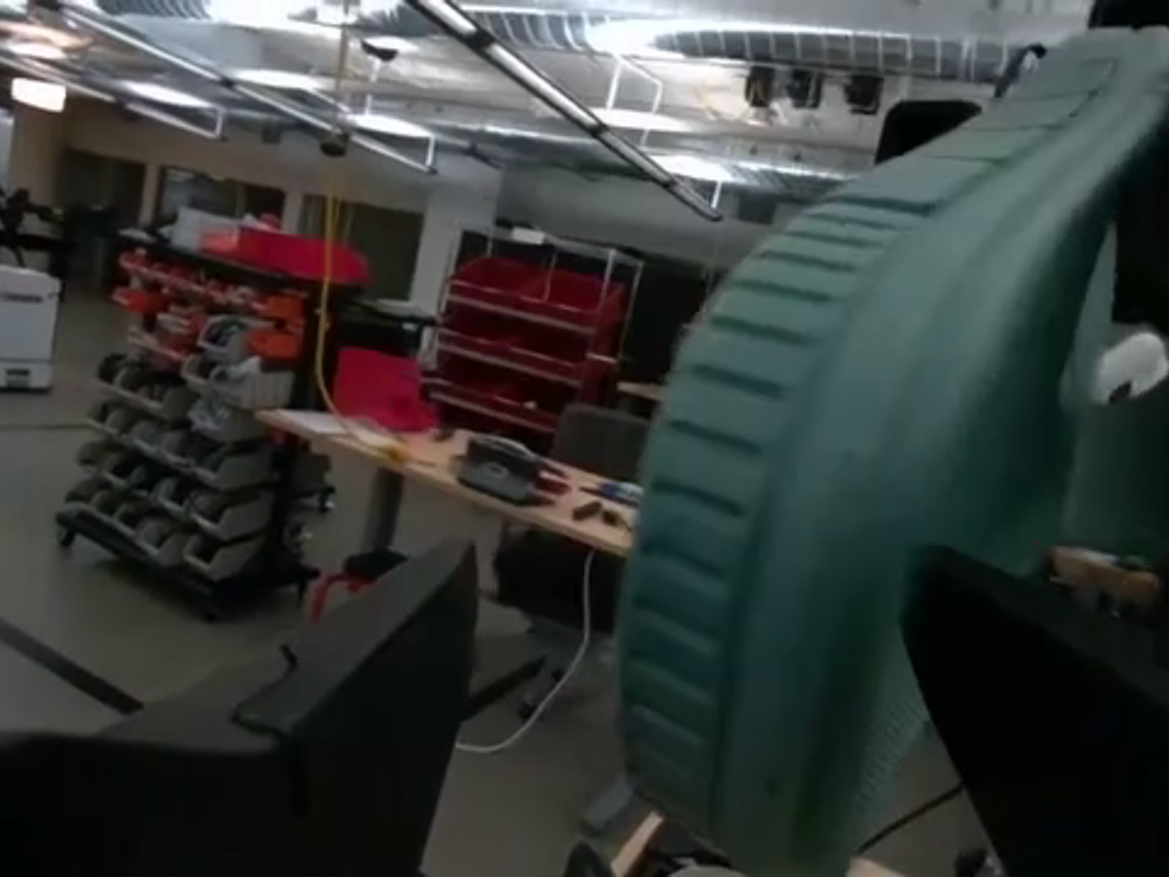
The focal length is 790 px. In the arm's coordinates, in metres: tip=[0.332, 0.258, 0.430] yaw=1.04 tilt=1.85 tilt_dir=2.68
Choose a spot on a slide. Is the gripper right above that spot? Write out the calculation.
Slide: at (880, 464)
Going straight down, the gripper lands at: (650, 747)
Error right in the image ~ 0.017 m
Error up in the image ~ -0.017 m (as if seen from straight overhead; perspective puts the point's pixel above the landing spot)
Image right, in the arm's axes = (cos(yaw), sin(yaw)) = (cos(1.04), sin(1.04)) = (0.506, 0.862)
Image up, in the arm's axes = (-sin(yaw), cos(yaw)) = (-0.862, 0.506)
Move = error right * image right + error up * image up = 0.017 * (0.506, 0.862) + (-0.017) * (-0.862, 0.506) = (0.023, 0.006) m
Goal = tip + move = (0.332, 0.258) + (0.023, 0.006) = (0.355, 0.264) m
Distance to move = sqrt(0.023**2 + 0.006**2) = 0.024 m
Lined up (within 0.02 m)? 0.024 >= 0.02, so no
